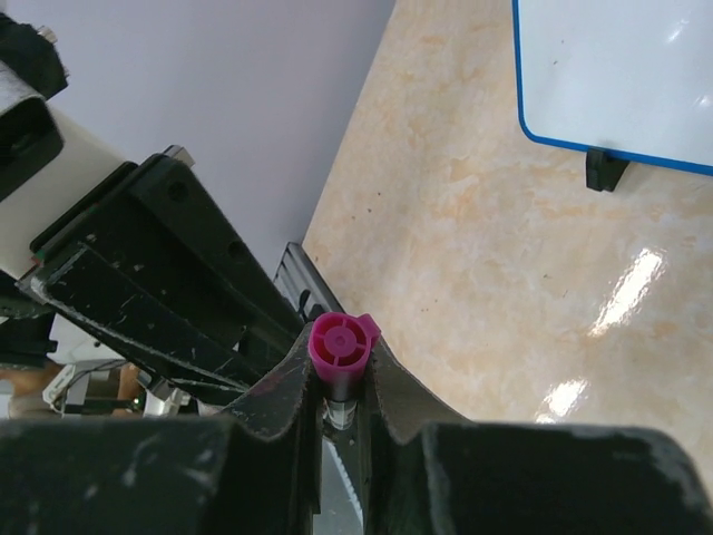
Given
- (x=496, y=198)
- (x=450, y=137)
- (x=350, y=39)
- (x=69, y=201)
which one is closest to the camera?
(x=69, y=201)

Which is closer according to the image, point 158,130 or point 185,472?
point 185,472

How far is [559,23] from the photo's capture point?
0.976 feet

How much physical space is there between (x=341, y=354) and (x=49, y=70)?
11.8 centimetres

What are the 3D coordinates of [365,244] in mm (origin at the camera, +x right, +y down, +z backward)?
(13, -37, -612)

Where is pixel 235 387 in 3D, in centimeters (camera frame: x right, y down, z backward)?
(-5.0, 4.8, -18.0)

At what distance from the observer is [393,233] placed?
21.90 inches

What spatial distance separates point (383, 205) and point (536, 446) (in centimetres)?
56.7

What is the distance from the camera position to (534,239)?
371 mm

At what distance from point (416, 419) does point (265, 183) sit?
757 mm

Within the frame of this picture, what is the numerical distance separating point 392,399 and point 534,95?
334 mm

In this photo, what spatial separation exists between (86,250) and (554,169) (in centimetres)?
34.9

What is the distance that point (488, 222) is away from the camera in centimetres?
42.1

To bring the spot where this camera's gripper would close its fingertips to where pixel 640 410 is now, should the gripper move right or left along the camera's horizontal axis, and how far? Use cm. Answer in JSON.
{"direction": "right", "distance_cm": 18.5}

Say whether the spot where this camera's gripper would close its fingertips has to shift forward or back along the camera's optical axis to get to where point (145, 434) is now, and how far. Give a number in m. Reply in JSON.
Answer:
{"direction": "back", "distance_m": 0.116}

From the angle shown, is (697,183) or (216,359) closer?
(216,359)

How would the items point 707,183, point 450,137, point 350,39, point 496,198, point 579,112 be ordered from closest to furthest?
point 707,183 → point 579,112 → point 496,198 → point 450,137 → point 350,39

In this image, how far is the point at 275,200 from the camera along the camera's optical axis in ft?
2.653

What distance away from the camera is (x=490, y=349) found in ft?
1.276

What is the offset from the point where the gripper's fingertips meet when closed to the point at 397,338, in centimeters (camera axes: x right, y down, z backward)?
(5.1, 5.8, -36.0)

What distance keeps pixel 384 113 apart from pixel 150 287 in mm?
539

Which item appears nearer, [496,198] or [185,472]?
[185,472]

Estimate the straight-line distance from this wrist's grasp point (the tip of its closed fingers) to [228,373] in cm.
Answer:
5.5

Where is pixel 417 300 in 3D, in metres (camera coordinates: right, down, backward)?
(0.068, 0.033, -0.491)

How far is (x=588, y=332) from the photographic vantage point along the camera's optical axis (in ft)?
1.033

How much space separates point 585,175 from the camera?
0.340m

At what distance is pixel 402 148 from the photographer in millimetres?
576
